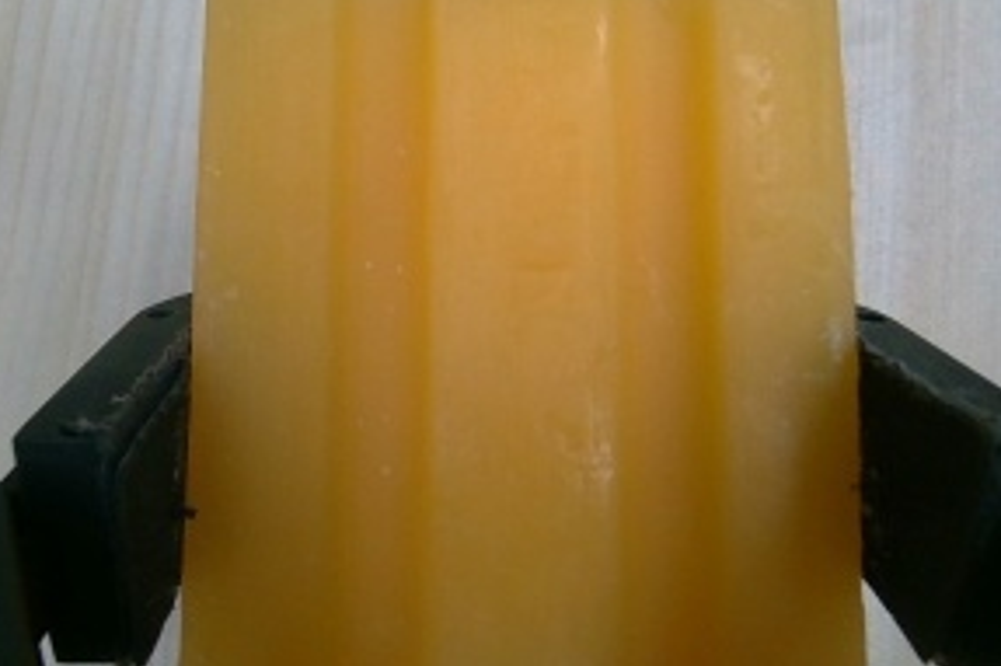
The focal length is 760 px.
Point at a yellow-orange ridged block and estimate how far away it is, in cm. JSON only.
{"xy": [524, 385], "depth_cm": 7.0}
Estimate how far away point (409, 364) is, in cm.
7.1
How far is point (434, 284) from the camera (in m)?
0.07
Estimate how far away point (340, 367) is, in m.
0.07
